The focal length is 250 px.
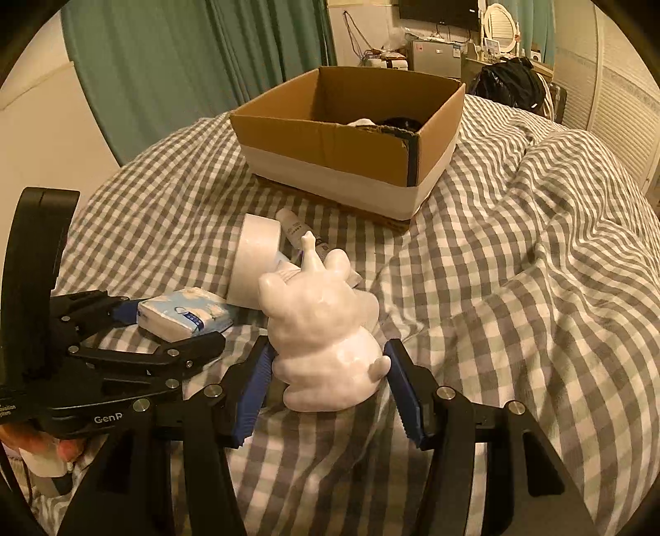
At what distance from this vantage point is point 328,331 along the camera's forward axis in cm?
10.3

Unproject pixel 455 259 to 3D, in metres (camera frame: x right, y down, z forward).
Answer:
(0.103, -0.014, 0.191)

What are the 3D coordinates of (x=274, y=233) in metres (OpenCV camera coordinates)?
(-0.042, -0.032, 0.188)

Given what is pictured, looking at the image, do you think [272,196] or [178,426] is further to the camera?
[272,196]

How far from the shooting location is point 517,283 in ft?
0.456

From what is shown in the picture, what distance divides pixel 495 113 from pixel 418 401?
0.609 m

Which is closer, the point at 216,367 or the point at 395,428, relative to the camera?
the point at 395,428

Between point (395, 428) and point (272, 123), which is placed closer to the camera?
point (395, 428)

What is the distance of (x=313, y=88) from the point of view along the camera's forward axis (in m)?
0.307

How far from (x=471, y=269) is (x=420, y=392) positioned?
142 millimetres

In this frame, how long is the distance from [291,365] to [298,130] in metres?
0.191

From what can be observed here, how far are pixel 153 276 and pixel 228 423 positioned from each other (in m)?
0.226

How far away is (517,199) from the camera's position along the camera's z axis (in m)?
0.203

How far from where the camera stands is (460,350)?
12.9 centimetres

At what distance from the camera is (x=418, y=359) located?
144 millimetres

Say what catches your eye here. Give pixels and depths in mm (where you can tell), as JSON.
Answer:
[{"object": "glossy white toy animal", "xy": [322, 330], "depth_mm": 102}, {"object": "bedcover", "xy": [516, 268]}, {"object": "box", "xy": [330, 165], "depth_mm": 214}]

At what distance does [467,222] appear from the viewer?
8.38 inches

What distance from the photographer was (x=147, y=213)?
9.79 inches
